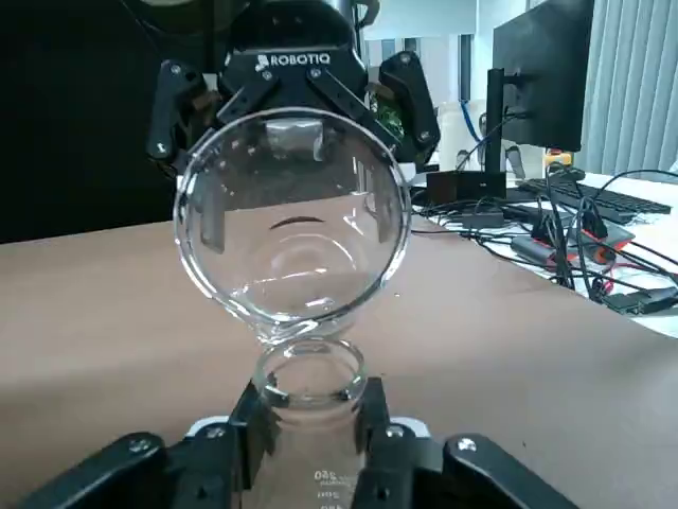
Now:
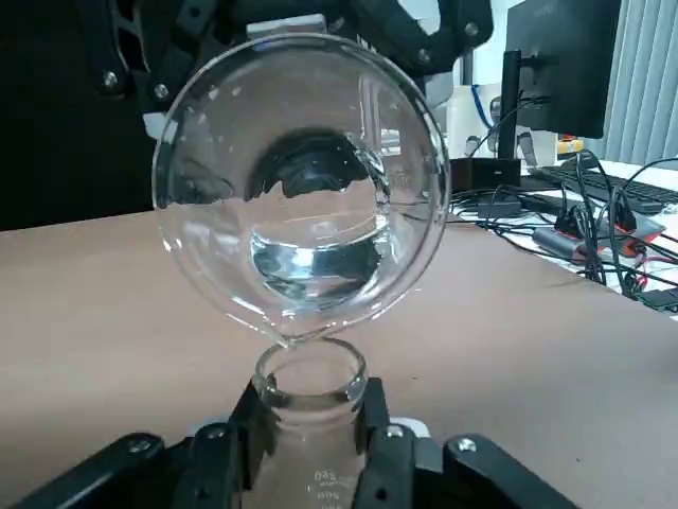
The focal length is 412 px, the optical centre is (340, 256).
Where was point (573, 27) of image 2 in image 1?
[551, 47]
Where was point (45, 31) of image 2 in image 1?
[52, 53]
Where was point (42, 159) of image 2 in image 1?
[47, 173]
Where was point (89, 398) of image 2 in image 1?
[85, 393]
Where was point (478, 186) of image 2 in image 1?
[463, 197]
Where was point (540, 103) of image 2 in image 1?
[524, 118]
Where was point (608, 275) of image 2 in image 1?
[576, 280]
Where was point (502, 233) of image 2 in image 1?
[483, 242]
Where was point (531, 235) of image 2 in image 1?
[509, 244]
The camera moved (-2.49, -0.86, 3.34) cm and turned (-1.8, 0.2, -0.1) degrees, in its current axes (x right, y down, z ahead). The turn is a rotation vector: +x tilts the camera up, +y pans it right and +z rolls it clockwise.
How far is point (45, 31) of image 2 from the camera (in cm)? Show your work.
Same point in image 1: (52, 53)
Lens distortion: small
With the camera's turn undone = (52, 53) rotated by (1.8, -0.2, 0.1) degrees = (46, 36)
Parallax in y = 36 - 31 = 5 px, too small to triangulate
Depth ≈ 98.0 cm
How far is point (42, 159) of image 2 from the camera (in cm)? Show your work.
Same point in image 1: (47, 173)
Lens distortion: small
With the camera's turn undone = (47, 173) rotated by (1.8, -0.2, 0.1) degrees = (43, 159)
Parallax in x = 43 - 42 = 1 px, too small to triangulate
Depth ≈ 106.9 cm
